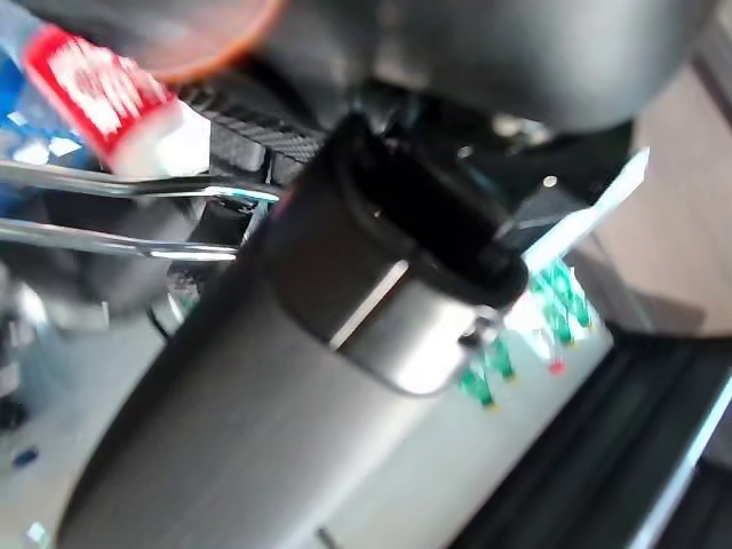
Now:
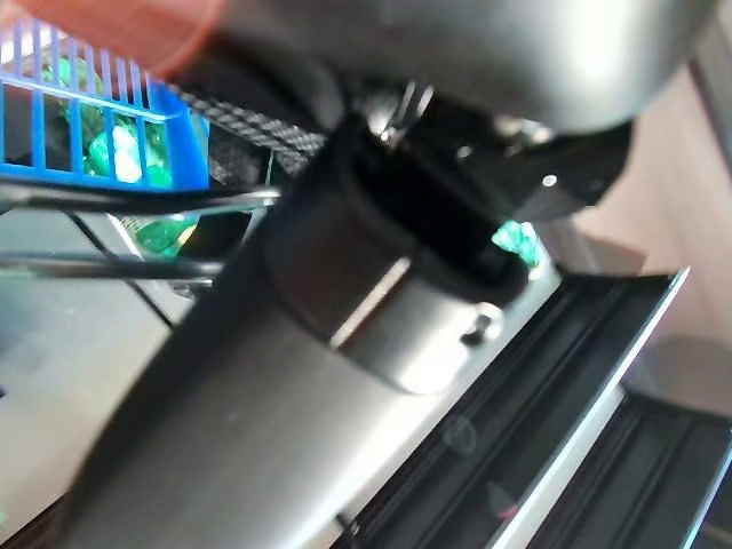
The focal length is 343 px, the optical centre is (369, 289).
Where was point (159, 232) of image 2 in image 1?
hidden
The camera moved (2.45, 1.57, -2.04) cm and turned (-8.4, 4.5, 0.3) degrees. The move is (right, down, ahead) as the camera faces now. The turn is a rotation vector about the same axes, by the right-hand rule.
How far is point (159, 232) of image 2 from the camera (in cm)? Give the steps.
In image 1: hidden, so can't triangulate
Estimated depth: about 54.2 cm
